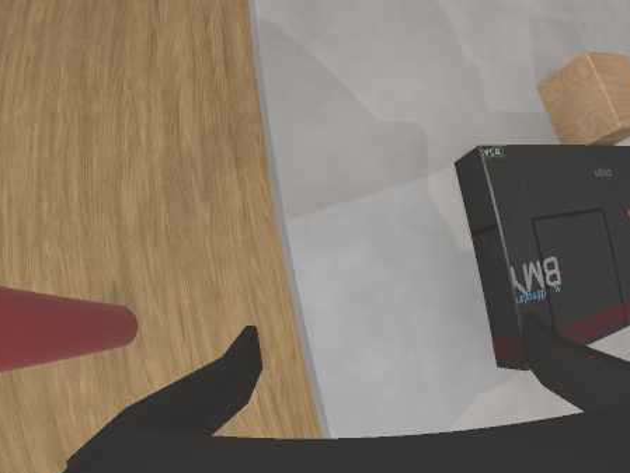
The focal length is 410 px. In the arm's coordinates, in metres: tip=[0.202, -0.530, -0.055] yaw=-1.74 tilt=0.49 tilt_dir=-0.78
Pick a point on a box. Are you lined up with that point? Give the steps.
Box: pixel (563, 240)
Going straight down, the gripper lands at: (366, 340)
Offset right in the image ≈ 0.093 m
Offset up in the image ≈ 0.039 m
Image right, in the arm's axes = (cos(yaw), sin(yaw)) = (cos(-1.74), sin(-1.74)) = (-0.168, -0.986)
Image up, in the arm's axes = (-sin(yaw), cos(yaw)) = (0.986, -0.168)
Move = offset right × image right + offset up × image up = 0.093 × (-0.168, -0.986) + 0.039 × (0.986, -0.168) = (0.023, -0.098) m
Target = tip + move = (0.202, -0.530) + (0.023, -0.098) = (0.225, -0.628) m
Distance to move = √(0.023² + (-0.098)²) = 0.101 m
Lined up (within 0.02 m)? 0.101 ≥ 0.02, so no
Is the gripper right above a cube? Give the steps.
Cube: pixel (597, 100)
Going straight down, the gripper lands at: (366, 340)
Offset right in the image ≈ 0.123 m
Offset up in the image ≈ 0.114 m
Image right, in the arm's axes = (cos(yaw), sin(yaw)) = (cos(-1.74), sin(-1.74)) = (-0.168, -0.986)
Image up, in the arm's axes = (-sin(yaw), cos(yaw)) = (0.986, -0.168)
Move = offset right × image right + offset up × image up = 0.123 × (-0.168, -0.986) + 0.114 × (0.986, -0.168) = (0.092, -0.140) m
Target = tip + move = (0.202, -0.530) + (0.092, -0.140) = (0.294, -0.670) m
Distance to move = √(0.092² + (-0.140)²) = 0.168 m
Lined up (within 0.02 m)? 0.168 ≥ 0.02, so no
